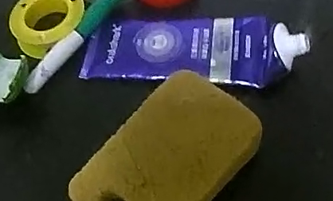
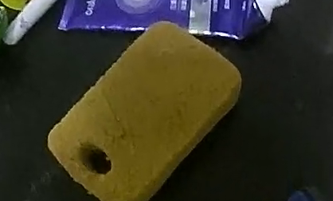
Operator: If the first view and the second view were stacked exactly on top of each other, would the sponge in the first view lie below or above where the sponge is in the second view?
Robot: below
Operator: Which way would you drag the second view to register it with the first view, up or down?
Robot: down
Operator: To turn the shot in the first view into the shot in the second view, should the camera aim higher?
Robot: no
